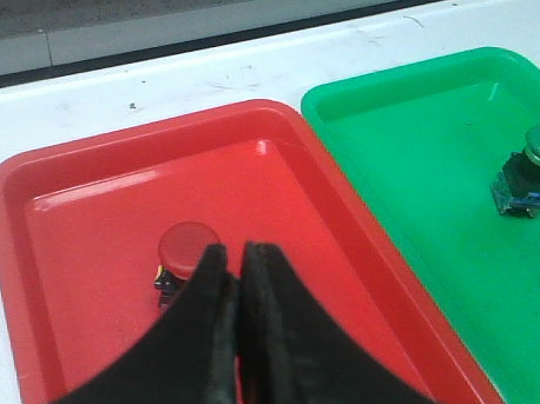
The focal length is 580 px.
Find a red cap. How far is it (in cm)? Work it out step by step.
Pixel: (182, 245)
Endpoints: (166, 268), (203, 223)
Apparent size = √((203 − 166)² + (268 − 223)²) = 58 px
True size ≈ 3.6 cm
Depth = focal length × true size / apparent size = 580 × 3.6 / 58 = 36.0 cm
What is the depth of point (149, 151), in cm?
48.0
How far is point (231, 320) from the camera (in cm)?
9.8
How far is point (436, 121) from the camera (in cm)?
55.9
